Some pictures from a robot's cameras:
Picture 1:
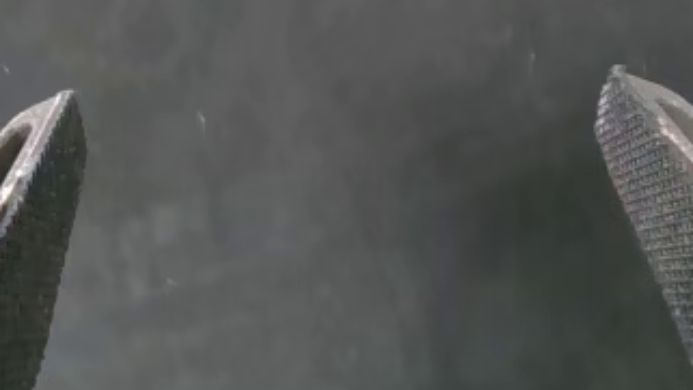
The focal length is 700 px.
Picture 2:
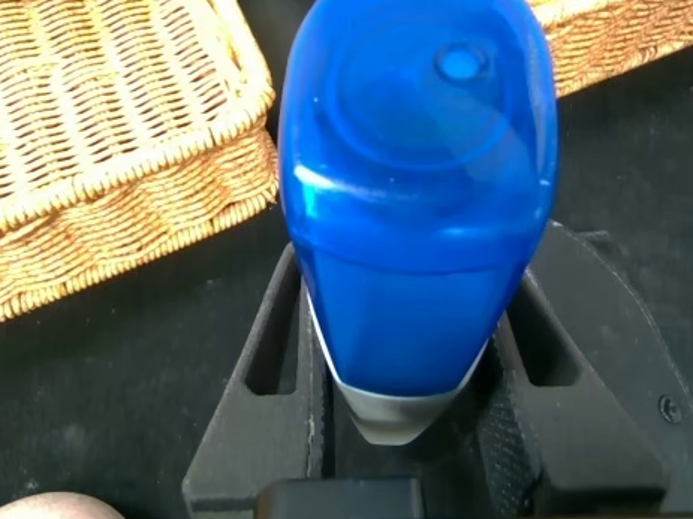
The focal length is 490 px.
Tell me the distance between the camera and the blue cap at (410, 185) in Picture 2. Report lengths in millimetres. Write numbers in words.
fifty-three millimetres
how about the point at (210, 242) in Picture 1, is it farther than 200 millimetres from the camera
yes
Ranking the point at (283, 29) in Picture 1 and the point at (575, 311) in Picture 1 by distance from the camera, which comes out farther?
the point at (283, 29) in Picture 1
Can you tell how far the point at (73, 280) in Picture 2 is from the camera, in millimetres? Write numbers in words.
two hundred eight millimetres
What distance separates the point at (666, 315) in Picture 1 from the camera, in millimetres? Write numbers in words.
three hundred fourteen millimetres
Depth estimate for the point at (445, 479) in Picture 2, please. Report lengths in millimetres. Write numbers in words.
one hundred eighty-nine millimetres
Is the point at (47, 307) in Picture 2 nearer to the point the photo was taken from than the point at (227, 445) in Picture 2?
no
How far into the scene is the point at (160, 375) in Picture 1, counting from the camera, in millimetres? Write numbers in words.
three hundred thirty-eight millimetres
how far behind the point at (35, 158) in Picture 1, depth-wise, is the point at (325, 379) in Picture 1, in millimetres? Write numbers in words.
two hundred twenty-five millimetres
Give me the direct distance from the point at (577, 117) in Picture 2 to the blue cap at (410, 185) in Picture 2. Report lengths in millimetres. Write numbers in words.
two hundred sixty-one millimetres
